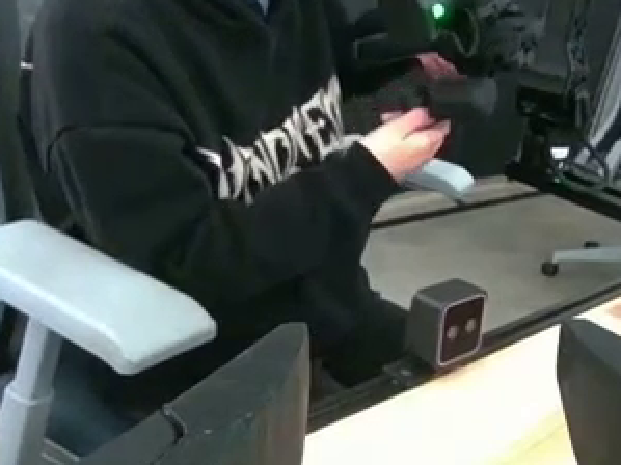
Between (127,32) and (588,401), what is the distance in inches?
19.66

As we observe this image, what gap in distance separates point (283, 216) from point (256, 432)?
0.497 m

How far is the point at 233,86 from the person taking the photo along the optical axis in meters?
0.579

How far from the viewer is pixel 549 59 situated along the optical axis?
0.833 metres

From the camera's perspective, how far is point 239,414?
0.075m

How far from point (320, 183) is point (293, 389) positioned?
493 millimetres

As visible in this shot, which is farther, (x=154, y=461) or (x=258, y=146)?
(x=258, y=146)

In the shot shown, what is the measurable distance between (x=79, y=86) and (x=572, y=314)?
1.378ft

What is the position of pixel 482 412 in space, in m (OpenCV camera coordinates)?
(0.111, 0.116, 0.424)

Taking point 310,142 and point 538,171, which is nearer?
point 310,142

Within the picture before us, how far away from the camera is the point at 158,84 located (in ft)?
1.778

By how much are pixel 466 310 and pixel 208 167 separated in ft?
0.803

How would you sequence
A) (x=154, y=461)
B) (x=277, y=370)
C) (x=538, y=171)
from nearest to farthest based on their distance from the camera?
(x=154, y=461) < (x=277, y=370) < (x=538, y=171)

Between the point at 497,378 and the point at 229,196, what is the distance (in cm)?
25.9

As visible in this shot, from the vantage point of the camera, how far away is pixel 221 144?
0.571 meters

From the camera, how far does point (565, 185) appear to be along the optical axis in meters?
0.854

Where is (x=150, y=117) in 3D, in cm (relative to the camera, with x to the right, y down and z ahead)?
(-11.9, -8.7, 53.1)

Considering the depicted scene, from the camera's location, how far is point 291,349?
95 mm

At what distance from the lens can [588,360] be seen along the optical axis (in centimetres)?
8.9

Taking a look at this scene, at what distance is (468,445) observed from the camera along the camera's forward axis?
0.393m

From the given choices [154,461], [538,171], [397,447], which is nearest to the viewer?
[154,461]

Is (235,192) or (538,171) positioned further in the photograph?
(538,171)

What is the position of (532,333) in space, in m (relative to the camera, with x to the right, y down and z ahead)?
(0.175, 0.079, 0.515)
